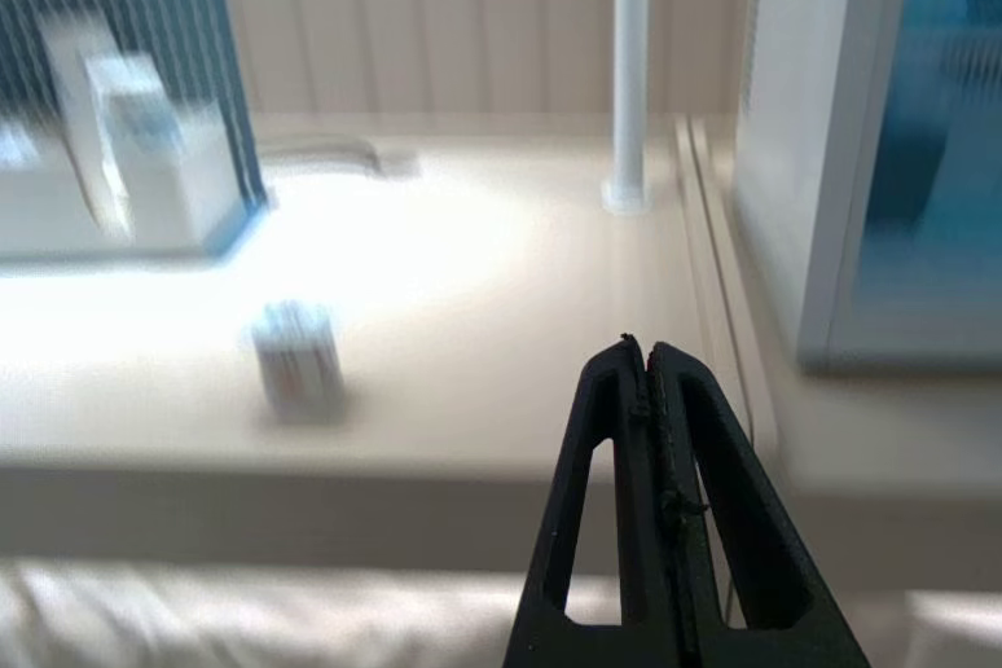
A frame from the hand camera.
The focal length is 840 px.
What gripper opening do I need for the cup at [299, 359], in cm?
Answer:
Somewhere near 5.0 cm.
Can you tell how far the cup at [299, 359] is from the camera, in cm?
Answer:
Approximately 53.5 cm.
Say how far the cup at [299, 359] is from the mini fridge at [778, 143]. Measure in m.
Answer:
Estimated: 0.376 m.
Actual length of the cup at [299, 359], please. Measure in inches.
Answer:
My estimate is 3.1 in.
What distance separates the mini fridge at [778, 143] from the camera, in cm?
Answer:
62.1 cm.
